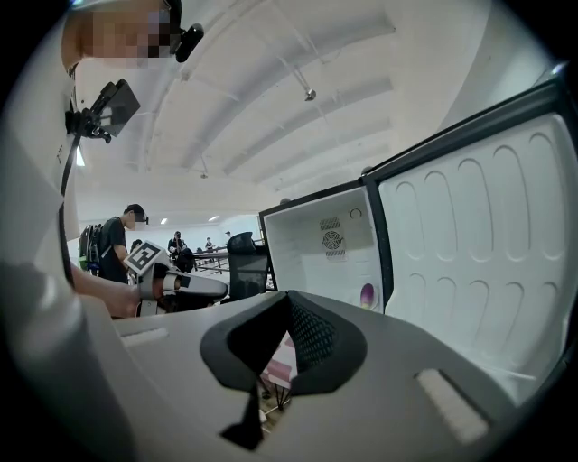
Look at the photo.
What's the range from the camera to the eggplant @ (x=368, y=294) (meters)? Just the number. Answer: 0.44
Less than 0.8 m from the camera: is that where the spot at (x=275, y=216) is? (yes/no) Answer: yes
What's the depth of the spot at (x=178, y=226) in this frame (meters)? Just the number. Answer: 4.20
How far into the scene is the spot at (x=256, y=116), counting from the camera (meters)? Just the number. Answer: 2.57
